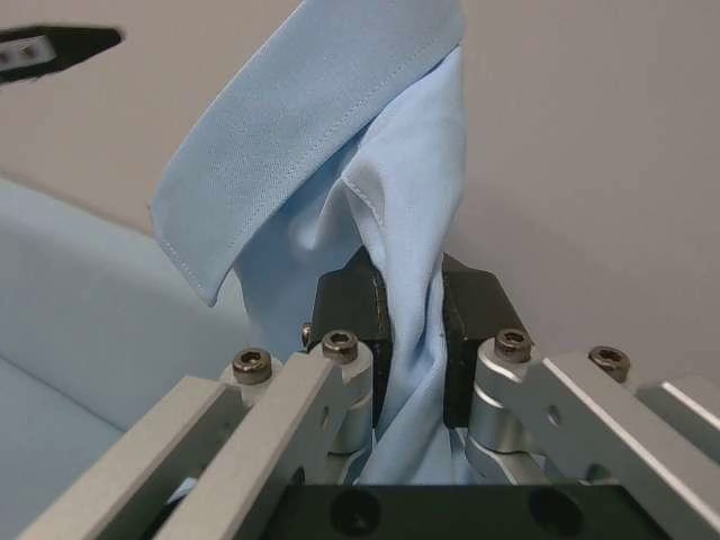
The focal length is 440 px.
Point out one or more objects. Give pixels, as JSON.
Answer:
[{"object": "blue fabric", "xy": [396, 204]}]

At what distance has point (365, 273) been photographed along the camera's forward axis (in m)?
0.165
